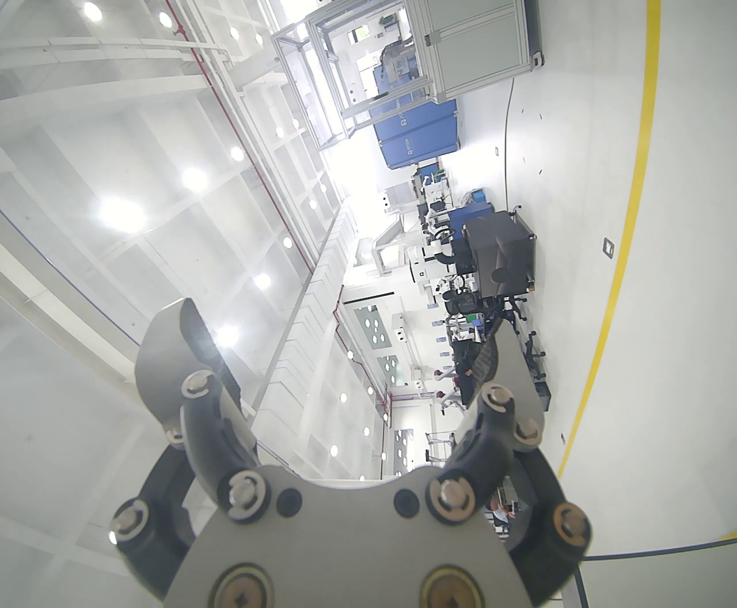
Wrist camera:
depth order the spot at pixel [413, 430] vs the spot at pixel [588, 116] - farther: The spot at pixel [413, 430]
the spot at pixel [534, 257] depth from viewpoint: 2.77 metres
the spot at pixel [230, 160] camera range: 4.97 metres
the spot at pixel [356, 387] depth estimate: 7.01 metres
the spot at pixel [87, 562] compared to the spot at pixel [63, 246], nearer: The spot at pixel [87, 562]
